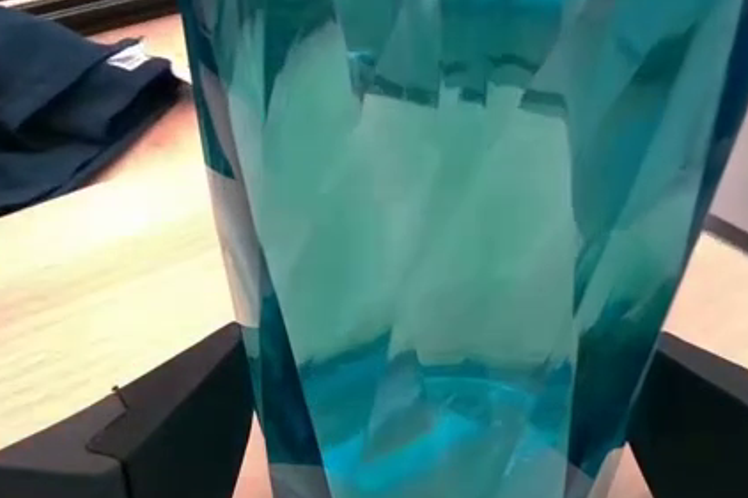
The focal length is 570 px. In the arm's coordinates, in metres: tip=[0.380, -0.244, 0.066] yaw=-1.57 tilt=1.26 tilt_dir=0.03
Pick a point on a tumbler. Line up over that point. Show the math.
Tumbler: at (472, 190)
Where the gripper would land: (433, 452)
Gap right in the image ≈ 0.005 m
Gap up in the image ≈ -0.019 m, ignoring height (the point only appears above the landing spot because of the viewpoint)
Image right, in the arm's axes = (cos(yaw), sin(yaw)) = (cos(-1.57), sin(-1.57)) = (0.001, -1.000)
Image up, in the arm's axes = (-sin(yaw), cos(yaw)) = (1.000, 0.001)
Move = gap right × image right + gap up × image up = 0.005 × (0.001, -1.000) + (-0.019) × (1.000, 0.001) = (-0.019, -0.005) m
New position = tip + move = (0.380, -0.244) + (-0.019, -0.005) = (0.361, -0.249) m
Distance to move = √((-0.019)² + (-0.005)²) = 0.01965 m
Already lined up (within 0.02 m)? 0.01965 < 0.02, so yes
